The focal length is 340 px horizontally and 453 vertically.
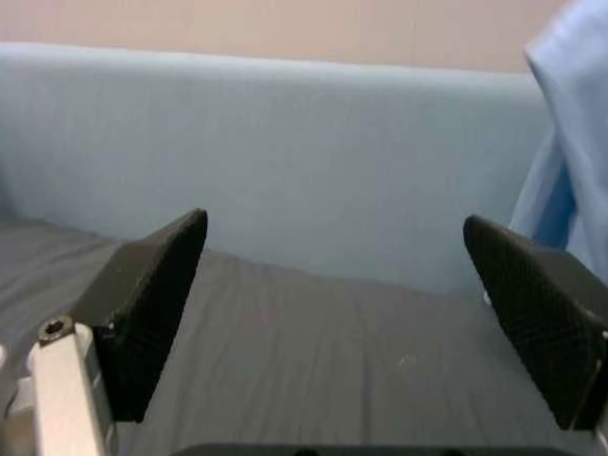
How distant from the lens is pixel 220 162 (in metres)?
0.83

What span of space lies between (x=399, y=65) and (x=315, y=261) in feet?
1.39

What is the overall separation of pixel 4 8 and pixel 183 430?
1.17 metres

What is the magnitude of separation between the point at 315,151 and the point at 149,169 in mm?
435

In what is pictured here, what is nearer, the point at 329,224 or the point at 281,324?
the point at 281,324

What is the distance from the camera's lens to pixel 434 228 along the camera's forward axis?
75.7cm

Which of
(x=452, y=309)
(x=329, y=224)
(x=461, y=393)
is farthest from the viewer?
(x=329, y=224)

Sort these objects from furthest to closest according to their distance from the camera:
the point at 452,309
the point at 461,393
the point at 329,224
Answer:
the point at 329,224, the point at 452,309, the point at 461,393

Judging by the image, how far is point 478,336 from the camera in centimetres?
55.2

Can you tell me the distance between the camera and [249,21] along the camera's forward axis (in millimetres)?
887

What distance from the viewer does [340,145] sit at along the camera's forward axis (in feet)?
2.52

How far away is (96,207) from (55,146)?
0.538 ft

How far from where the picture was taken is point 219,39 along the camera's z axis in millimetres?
911

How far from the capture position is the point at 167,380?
0.45 m

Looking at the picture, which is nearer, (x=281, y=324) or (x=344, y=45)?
(x=281, y=324)

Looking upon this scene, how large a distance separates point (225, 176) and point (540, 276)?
791mm

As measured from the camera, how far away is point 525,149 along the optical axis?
69.6 cm

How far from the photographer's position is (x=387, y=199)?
767 millimetres

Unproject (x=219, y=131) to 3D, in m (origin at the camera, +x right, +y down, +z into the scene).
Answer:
(-0.204, -0.175, 0.818)

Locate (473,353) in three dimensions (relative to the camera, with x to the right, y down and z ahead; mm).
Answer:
(263, 146, 517)

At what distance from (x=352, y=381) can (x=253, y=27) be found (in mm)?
729

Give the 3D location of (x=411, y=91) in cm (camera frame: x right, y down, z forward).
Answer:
(23.4, -22.2, 72.4)
